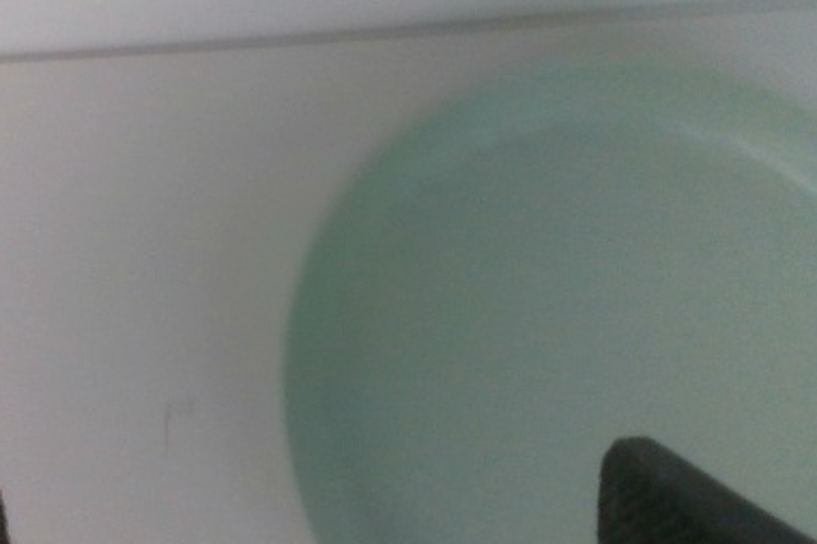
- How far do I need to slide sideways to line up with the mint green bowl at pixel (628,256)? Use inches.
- Right: 3.7 inches.
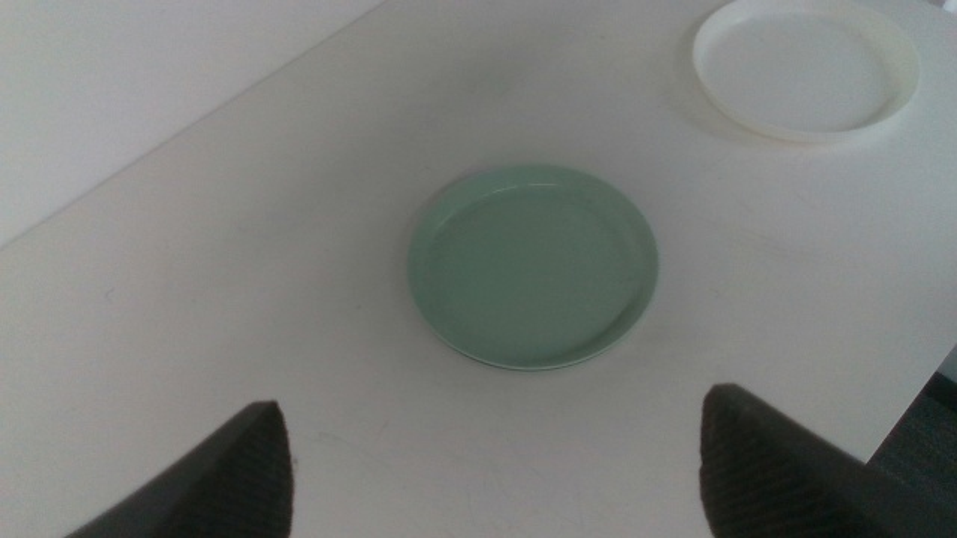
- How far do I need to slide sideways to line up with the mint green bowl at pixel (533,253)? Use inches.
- Right: 1.6 inches.
